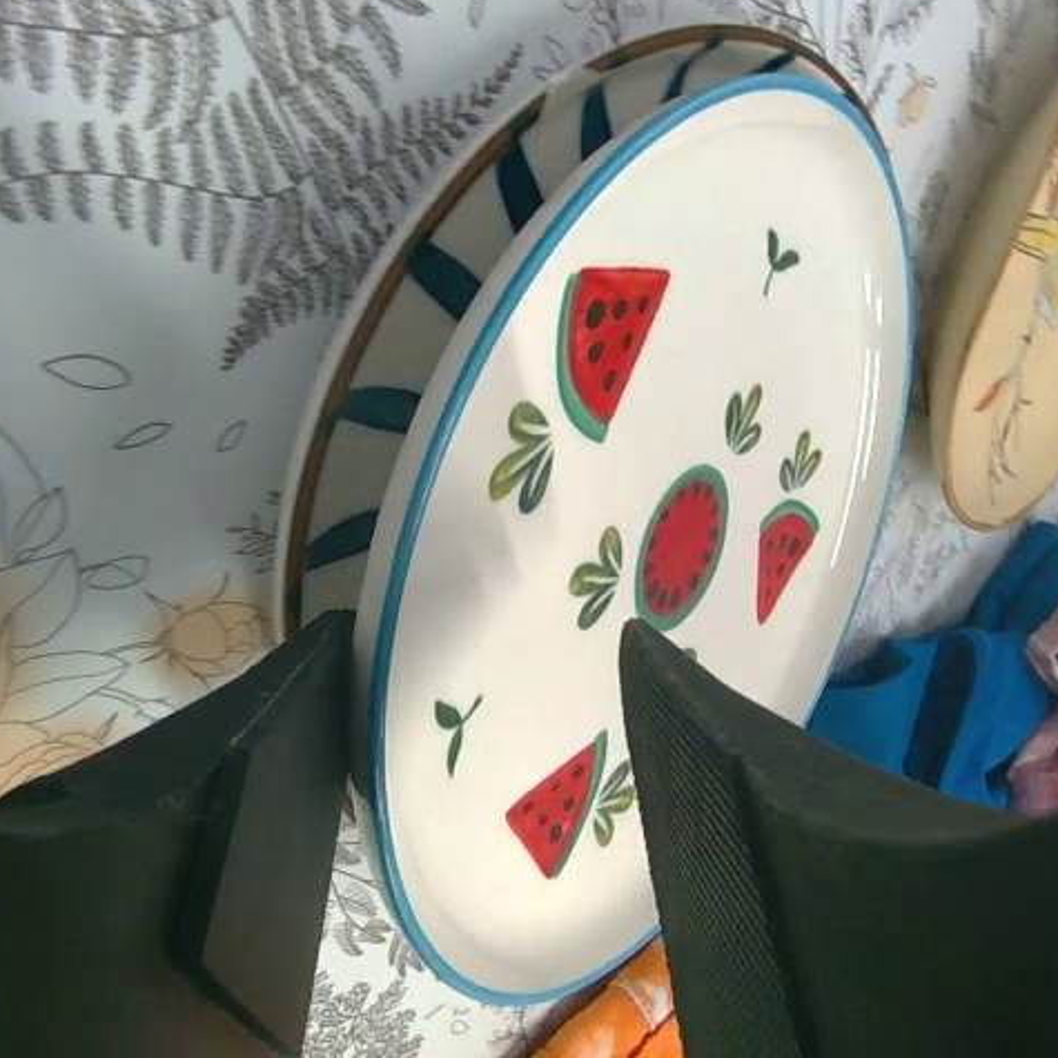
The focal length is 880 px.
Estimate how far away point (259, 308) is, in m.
0.14
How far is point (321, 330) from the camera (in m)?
0.15
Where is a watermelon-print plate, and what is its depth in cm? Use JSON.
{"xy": [655, 433], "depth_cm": 19.3}
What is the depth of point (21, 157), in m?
0.12
